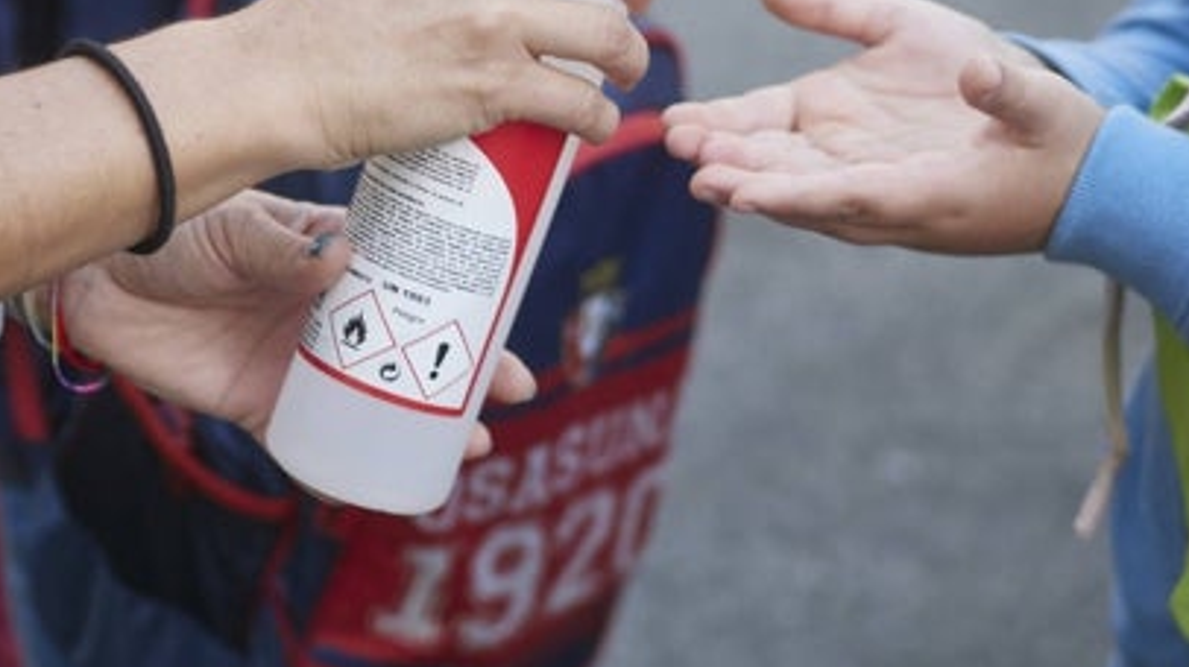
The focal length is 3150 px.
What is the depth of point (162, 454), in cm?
126.8
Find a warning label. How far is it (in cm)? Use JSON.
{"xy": [420, 279], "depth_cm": 100.7}
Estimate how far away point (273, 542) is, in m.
1.27
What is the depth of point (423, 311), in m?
1.01
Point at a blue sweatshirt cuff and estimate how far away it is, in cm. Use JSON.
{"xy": [1146, 209], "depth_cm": 104.5}
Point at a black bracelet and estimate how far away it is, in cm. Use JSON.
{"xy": [153, 138], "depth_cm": 96.4}
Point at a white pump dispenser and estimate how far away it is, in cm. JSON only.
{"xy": [437, 270], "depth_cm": 100.6}
